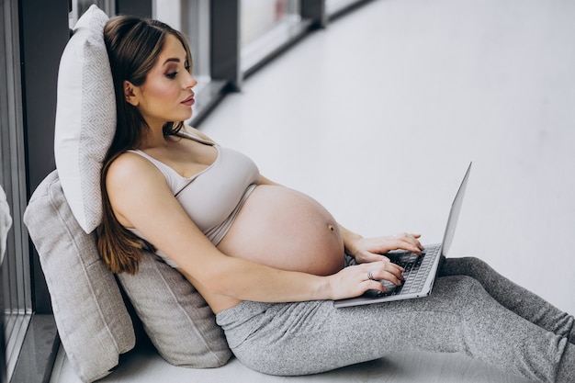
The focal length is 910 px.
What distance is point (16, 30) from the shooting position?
86.7 inches

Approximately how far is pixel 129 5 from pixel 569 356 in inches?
82.6

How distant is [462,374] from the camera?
2252 mm

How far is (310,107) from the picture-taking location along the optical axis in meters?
4.89

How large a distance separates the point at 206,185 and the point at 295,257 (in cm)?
27

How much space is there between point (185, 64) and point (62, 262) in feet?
1.75

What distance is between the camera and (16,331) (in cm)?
232

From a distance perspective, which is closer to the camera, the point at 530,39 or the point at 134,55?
the point at 134,55

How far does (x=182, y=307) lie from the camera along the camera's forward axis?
2.13m

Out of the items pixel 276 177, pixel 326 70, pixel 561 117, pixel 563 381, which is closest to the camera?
pixel 563 381

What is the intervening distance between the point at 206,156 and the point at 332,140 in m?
2.19

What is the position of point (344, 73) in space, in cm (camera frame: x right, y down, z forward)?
(35, -72, 557)

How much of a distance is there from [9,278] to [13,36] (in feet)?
1.97

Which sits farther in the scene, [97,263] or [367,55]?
[367,55]

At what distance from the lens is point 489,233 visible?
10.8 feet

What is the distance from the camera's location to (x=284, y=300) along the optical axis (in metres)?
2.07

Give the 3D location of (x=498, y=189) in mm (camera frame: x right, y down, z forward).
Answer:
(864, -8, 3723)

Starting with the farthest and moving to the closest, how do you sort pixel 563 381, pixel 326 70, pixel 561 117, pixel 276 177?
pixel 326 70
pixel 561 117
pixel 276 177
pixel 563 381

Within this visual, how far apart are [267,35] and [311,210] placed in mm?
4259

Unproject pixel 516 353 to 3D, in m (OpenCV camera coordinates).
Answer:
(0.49, 0.35, 1.94)

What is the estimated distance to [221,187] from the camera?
2107 mm

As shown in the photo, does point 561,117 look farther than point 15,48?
Yes

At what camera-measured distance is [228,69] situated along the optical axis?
16.8 ft
